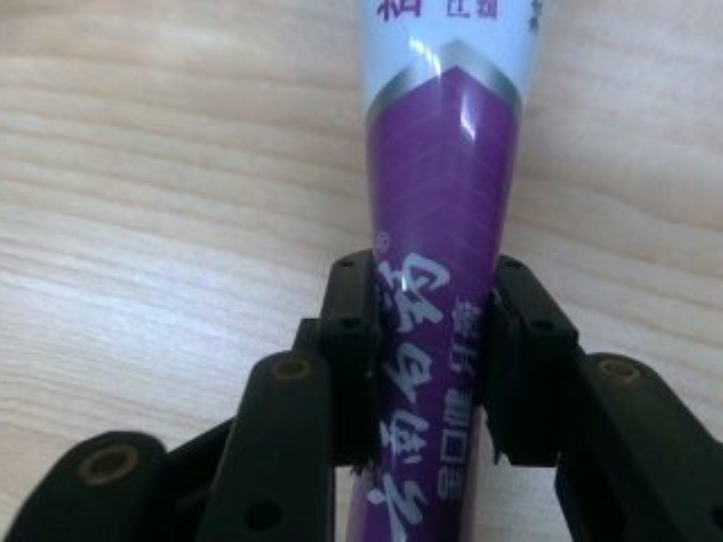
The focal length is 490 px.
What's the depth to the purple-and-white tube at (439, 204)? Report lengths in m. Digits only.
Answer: 0.079
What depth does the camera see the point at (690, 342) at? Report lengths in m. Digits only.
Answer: 0.128
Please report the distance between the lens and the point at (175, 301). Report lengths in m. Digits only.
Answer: 0.139
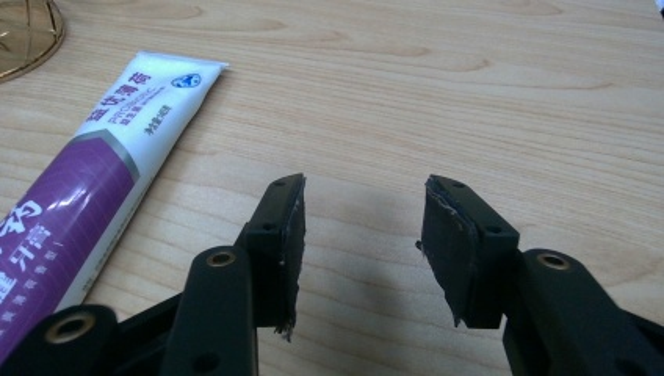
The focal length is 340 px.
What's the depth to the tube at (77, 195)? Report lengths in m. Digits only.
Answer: 0.113
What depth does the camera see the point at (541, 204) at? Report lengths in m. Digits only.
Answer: 0.143
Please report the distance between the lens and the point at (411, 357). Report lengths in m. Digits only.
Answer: 0.112
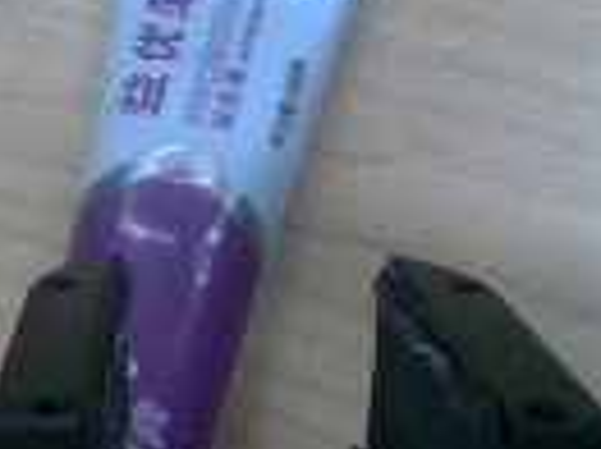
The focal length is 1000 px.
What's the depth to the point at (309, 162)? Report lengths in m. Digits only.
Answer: 0.184
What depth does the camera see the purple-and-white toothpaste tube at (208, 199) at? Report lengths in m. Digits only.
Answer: 0.159
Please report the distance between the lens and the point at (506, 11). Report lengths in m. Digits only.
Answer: 0.193
